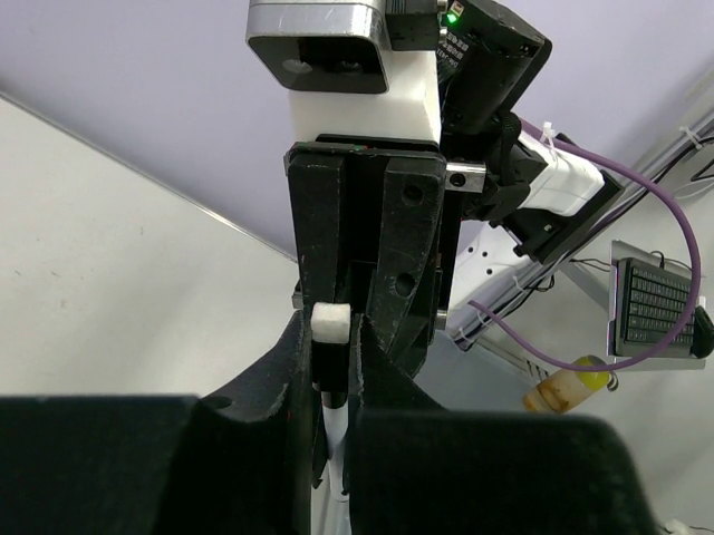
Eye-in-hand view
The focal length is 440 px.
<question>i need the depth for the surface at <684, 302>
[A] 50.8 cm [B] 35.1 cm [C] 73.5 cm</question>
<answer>[C] 73.5 cm</answer>
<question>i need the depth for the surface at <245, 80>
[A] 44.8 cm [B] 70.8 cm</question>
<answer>[B] 70.8 cm</answer>
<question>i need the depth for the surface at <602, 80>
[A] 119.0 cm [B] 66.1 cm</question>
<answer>[B] 66.1 cm</answer>
